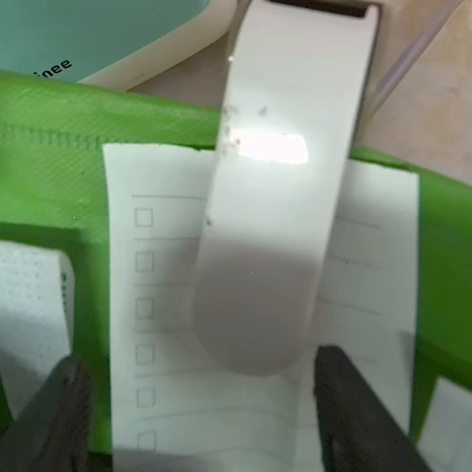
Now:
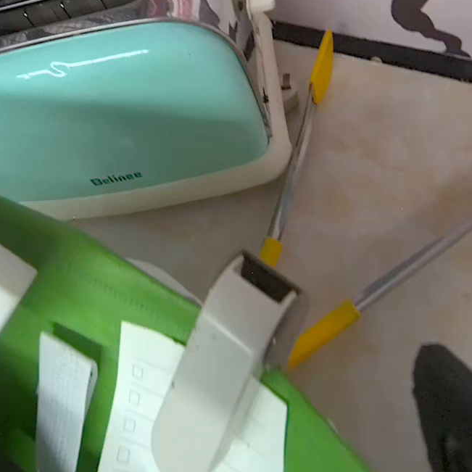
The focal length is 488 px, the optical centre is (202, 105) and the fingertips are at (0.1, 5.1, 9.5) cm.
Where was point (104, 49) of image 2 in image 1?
out of view
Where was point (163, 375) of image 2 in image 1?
[188, 206]
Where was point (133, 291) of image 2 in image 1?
[96, 122]
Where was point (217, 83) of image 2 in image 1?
out of view
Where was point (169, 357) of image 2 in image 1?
[191, 177]
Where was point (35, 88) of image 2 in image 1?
out of view
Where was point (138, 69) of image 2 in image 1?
out of view
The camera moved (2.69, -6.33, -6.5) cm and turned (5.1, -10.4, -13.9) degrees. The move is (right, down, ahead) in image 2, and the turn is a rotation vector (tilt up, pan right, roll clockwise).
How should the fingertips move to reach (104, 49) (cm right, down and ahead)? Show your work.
Match in image 1: out of view, so can't triangulate
Depth by eye: about 30.3 cm
Right of the camera: about -6.1 cm
Down from the camera: about -3.2 cm
Offset = (right, down, depth) - fingertips = (-6.1, -3.2, 30.3) - (0.1, 5.1, 9.5) = (-6.2, -8.3, 20.8) cm
Would closing now pinch that exact spot? no
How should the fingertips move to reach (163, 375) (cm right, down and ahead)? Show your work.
Match in image 1: (188, 206)
Lens distortion: small, but non-square pixels can throw off triangulation
Depth by eye: about 18.6 cm
Right of the camera: about -1.5 cm
Down from the camera: about 9.6 cm
Offset = (right, down, depth) - fingertips = (-1.5, 9.6, 18.6) - (0.1, 5.1, 9.5) = (-1.6, 4.5, 9.1) cm
Would closing now pinch that exact spot? no
